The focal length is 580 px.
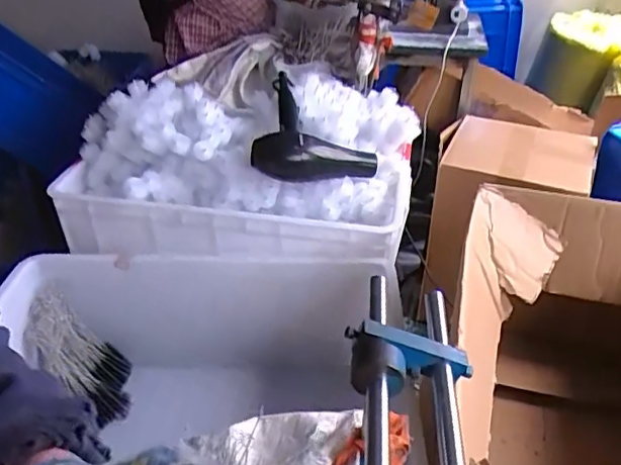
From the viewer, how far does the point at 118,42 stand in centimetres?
167.1

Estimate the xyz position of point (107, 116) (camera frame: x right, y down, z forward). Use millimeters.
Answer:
(-386, -220, 1112)

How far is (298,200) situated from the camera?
1.025 m

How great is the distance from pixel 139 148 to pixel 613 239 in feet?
2.673

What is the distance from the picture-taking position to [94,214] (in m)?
0.999

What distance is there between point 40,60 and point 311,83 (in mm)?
1013

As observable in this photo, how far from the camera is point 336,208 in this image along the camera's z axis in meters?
1.027

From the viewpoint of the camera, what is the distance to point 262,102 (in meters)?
1.137

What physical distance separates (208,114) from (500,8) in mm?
1261

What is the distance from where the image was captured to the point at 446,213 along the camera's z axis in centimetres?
134.6

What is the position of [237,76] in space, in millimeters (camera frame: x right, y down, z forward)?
(-176, -375, 1401)

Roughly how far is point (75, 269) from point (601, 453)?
849 millimetres

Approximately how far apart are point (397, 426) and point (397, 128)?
747mm

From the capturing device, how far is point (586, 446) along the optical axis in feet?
2.753

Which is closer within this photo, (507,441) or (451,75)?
(507,441)

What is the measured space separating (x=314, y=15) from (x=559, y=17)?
1298 mm

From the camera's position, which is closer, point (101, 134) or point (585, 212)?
point (585, 212)

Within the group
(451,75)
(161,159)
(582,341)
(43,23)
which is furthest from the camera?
(43,23)

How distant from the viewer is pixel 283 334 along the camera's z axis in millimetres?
983

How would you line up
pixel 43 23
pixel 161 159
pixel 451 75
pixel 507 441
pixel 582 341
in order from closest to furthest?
pixel 507 441 → pixel 582 341 → pixel 161 159 → pixel 451 75 → pixel 43 23

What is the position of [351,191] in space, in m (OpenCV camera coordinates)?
(0.072, -0.072, 1.025)

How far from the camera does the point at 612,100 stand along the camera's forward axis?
5.380 feet

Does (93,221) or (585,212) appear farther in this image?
(93,221)
